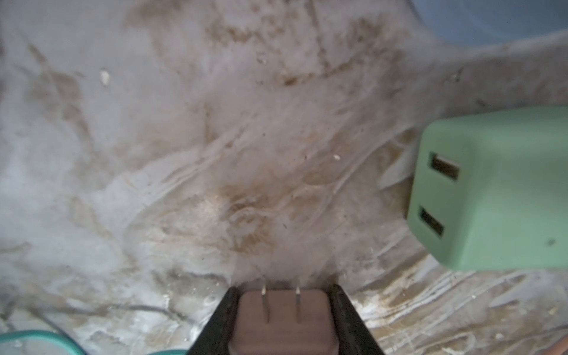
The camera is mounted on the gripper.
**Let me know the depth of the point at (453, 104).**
Approximately 6.2cm.

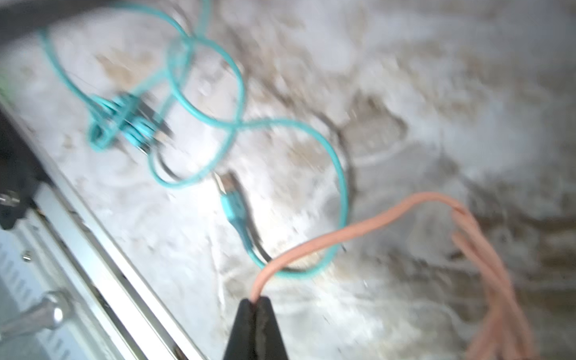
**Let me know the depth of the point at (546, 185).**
Approximately 13.9cm.

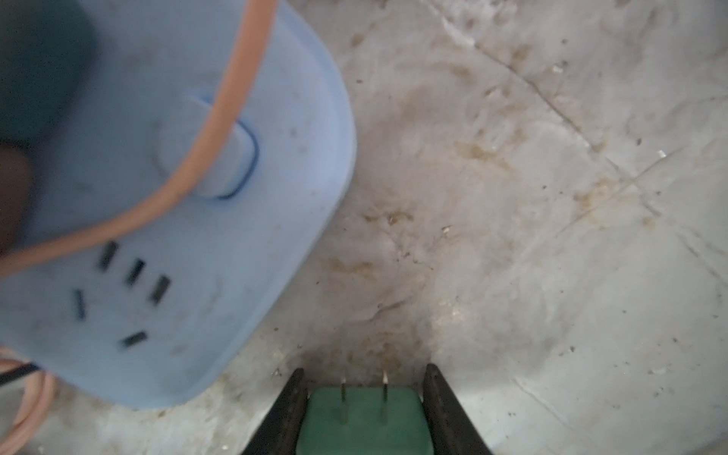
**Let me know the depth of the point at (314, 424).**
Approximately 7.4cm.

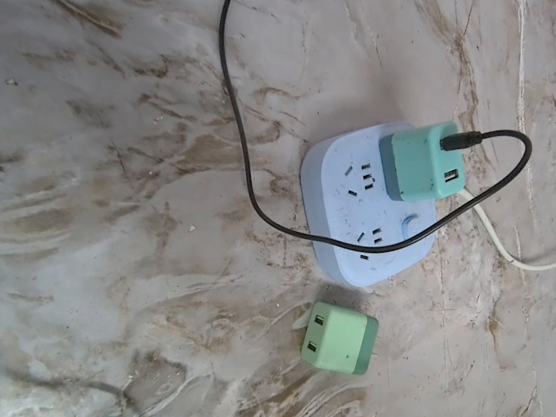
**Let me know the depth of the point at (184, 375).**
Approximately 23.9cm.

